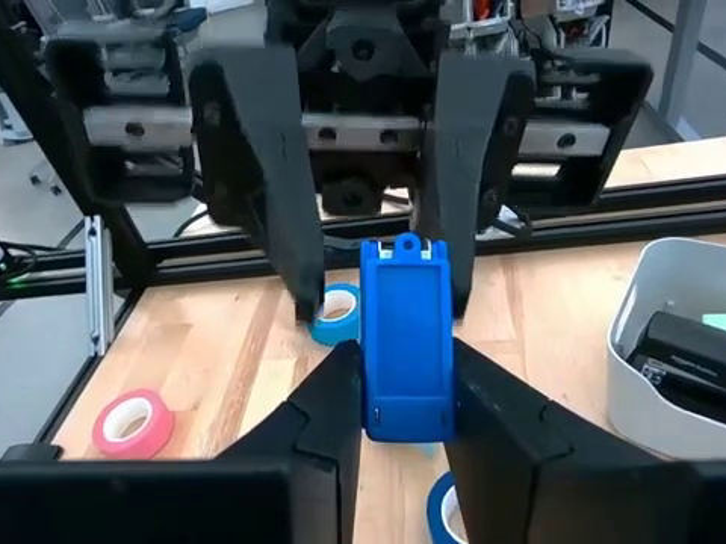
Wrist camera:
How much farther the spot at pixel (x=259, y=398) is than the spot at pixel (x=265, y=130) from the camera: 12.0 inches.
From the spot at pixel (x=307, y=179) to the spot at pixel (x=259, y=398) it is 13.7 inches.
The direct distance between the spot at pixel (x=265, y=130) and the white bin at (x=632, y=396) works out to 11.4 inches.
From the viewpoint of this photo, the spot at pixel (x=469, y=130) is 5.2 inches away.
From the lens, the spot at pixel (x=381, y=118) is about 6.3 inches away.
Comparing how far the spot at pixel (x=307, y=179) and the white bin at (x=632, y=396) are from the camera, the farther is the white bin at (x=632, y=396).
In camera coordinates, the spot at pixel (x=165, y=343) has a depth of 20.1 inches.
